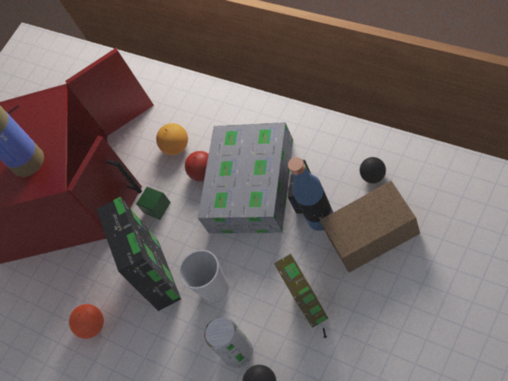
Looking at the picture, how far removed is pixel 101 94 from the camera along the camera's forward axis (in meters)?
2.024

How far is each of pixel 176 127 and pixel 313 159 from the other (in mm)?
329

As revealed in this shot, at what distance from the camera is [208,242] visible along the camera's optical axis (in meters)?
1.907

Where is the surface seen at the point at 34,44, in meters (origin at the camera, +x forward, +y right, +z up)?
(2.364, -0.598, 0.397)

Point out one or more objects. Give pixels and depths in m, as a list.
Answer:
- box (371, 226): 1.735 m
- can (228, 342): 1.644 m

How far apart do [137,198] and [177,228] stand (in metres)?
0.137

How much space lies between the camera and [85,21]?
2578mm

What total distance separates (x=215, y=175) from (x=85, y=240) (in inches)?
13.71

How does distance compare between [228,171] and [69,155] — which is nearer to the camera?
[228,171]

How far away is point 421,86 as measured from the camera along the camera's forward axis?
1.997 meters

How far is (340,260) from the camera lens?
1.797 meters

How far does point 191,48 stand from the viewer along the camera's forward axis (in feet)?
7.858

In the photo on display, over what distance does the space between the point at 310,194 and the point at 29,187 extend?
59.7cm

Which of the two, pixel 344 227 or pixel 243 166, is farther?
pixel 243 166

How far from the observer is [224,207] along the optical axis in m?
1.849

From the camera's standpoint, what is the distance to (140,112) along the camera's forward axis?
6.985ft

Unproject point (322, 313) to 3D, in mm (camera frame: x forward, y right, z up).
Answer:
(1711, 135, -242)
